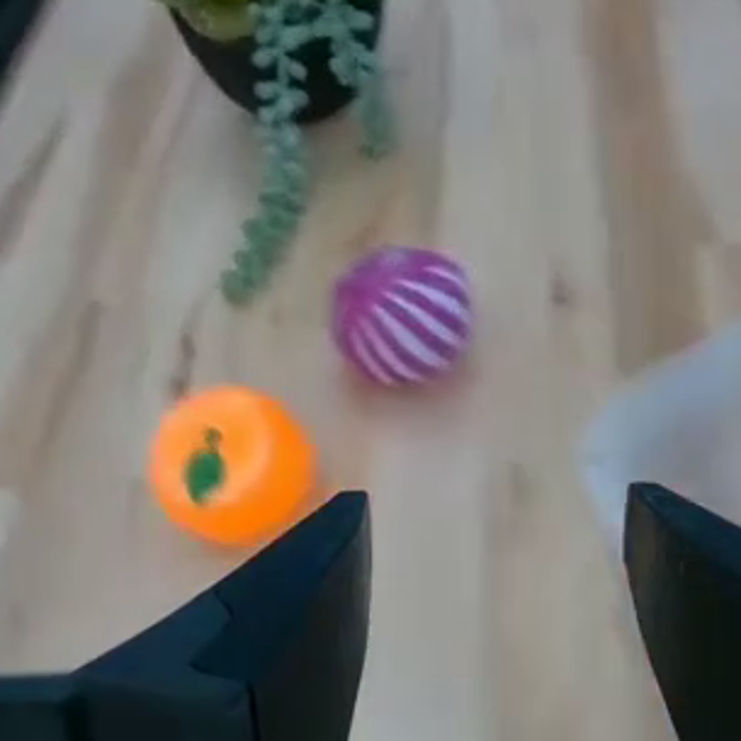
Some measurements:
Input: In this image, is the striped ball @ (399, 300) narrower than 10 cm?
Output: Yes.
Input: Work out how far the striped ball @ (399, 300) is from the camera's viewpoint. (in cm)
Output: About 27.8 cm.
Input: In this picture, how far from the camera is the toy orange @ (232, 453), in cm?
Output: About 25.0 cm.
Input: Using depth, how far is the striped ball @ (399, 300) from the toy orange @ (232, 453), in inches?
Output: About 3.1 in.
